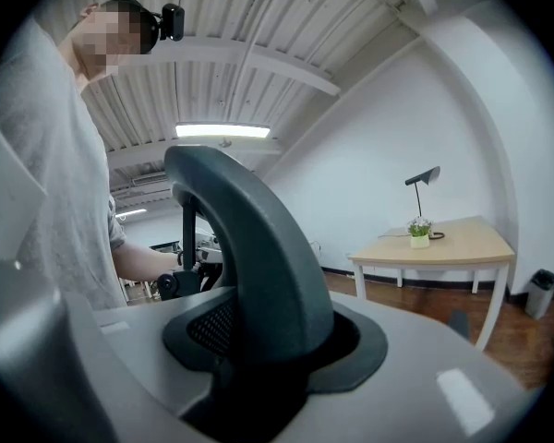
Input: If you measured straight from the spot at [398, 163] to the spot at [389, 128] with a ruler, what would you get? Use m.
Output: 0.41 meters.
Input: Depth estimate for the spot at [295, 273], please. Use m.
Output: 0.06 meters.
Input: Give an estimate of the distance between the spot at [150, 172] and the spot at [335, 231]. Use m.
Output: 3.90 meters.
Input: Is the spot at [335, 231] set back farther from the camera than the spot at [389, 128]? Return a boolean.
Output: True
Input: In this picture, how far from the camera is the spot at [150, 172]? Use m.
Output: 2.34 meters.
